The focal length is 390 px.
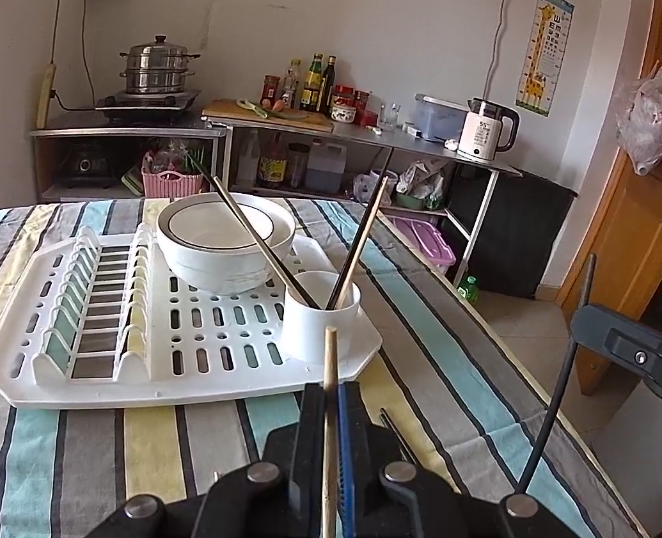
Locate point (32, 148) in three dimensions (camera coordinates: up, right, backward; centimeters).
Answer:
(44.4, -104.3, -104.2)

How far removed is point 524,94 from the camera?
168.1 cm

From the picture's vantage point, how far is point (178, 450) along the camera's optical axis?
0.26 metres

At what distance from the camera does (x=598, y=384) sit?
4.508 ft

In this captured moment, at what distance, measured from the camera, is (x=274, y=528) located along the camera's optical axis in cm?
6.4

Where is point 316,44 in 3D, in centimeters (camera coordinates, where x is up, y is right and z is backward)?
(95.4, -6.0, -147.6)

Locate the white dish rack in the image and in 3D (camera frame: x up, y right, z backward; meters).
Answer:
(181,339), at (-0.066, -0.142, -0.352)

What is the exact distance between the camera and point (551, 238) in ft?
6.18

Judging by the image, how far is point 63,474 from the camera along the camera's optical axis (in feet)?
0.68

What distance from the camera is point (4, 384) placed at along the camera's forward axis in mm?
235

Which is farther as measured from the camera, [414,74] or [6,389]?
[414,74]

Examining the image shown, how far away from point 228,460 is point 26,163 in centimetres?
135.2

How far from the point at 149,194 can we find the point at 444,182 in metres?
1.27

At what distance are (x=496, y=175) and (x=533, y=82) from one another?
0.75 m

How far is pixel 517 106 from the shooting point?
5.616 ft

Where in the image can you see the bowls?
[226, 249]

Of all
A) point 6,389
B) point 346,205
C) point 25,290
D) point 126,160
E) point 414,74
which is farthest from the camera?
point 414,74

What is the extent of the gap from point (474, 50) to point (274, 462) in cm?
194.0

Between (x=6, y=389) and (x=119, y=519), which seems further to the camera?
(x=6, y=389)

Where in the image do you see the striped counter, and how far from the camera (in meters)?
(15, 460), 0.197 meters

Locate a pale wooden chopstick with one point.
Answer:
(327, 491)
